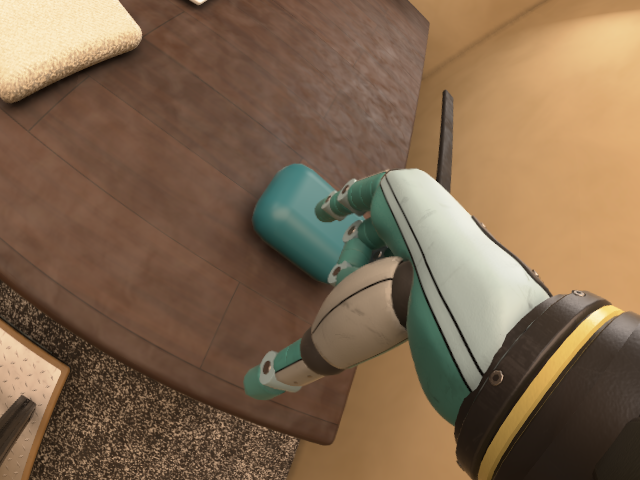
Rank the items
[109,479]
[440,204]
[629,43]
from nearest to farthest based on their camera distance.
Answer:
1. [440,204]
2. [109,479]
3. [629,43]

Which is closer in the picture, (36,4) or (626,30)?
(36,4)

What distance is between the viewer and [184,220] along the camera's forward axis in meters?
0.419

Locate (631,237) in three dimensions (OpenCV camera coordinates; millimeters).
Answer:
(782, -6, 573)

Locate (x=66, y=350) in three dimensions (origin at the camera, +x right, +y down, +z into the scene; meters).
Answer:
(-0.763, 0.333, 0.757)

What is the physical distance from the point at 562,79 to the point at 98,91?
5.211 feet

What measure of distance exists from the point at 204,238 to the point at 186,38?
38.4cm

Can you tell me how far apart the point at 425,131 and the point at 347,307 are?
1904 millimetres

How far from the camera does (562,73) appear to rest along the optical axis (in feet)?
3.457

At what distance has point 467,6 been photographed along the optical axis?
170.2 centimetres

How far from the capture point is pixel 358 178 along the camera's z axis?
0.660 m

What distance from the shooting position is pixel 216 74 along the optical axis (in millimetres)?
518

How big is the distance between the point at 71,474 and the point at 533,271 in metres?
1.204

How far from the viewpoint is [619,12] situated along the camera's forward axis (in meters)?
0.843

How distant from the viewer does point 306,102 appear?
0.635 metres

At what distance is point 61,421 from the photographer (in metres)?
0.672

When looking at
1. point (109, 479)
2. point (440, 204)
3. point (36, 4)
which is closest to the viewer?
point (440, 204)

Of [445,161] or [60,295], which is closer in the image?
[60,295]

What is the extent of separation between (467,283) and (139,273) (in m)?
0.387

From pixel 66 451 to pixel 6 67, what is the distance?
39.77 inches

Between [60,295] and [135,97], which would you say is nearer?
[60,295]

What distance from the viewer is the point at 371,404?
990mm

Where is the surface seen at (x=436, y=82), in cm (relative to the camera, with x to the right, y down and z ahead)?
(82.2, -111.1, 206.4)
